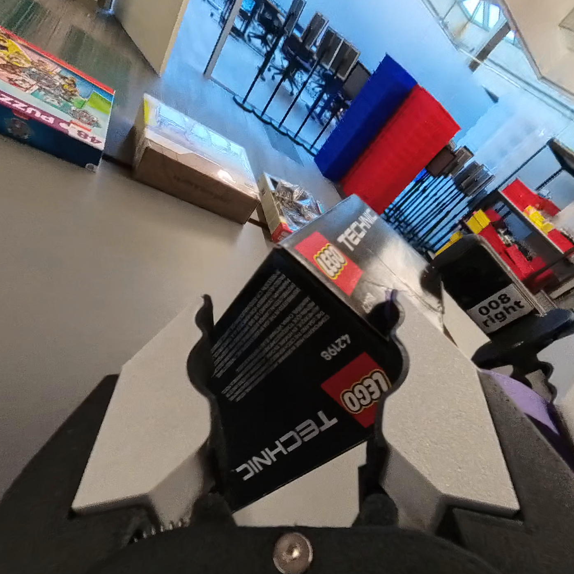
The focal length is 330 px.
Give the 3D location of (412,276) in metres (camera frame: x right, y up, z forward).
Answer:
(0.072, 0.004, 0.189)

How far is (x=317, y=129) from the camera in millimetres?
5091

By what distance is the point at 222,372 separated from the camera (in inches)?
6.23

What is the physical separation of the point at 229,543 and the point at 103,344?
345mm

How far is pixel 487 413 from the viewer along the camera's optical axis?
7.2cm

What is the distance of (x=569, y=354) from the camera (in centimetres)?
17.2

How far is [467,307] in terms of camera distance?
264mm

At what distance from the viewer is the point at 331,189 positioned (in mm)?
4075

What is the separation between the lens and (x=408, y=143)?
3721 mm

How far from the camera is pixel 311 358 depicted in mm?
139

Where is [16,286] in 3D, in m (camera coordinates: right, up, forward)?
(-0.260, -0.003, 0.335)

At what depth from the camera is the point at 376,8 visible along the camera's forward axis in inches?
150.99

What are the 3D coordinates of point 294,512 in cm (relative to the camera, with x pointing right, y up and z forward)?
(0.9, -24.3, 32.8)

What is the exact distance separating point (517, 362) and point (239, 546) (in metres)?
0.240
